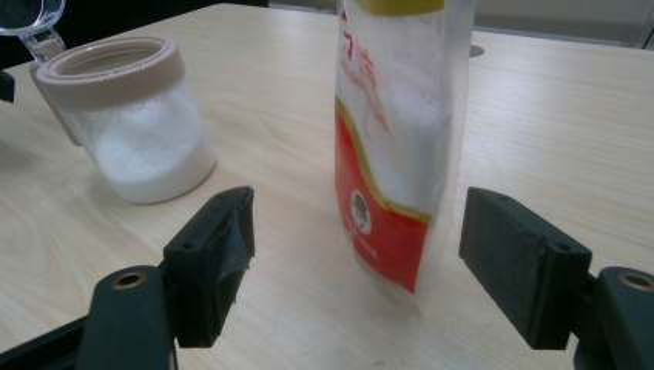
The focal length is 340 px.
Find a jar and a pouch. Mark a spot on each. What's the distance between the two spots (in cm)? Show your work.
Jar: at (131, 122), depth ~ 19.7 cm
Pouch: at (397, 145), depth ~ 11.7 cm
Gap in the image plane ~ 14.2 cm
Depth gap = 19.7 - 11.7 = 8.0 cm
Total distance = sqrt(gap in the image plane**2 + depth gap**2) = sqrt(14.2**2 + 8.0**2) = 16.3 cm
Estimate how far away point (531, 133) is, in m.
0.269
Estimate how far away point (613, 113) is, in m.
0.283
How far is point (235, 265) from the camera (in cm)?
8.1
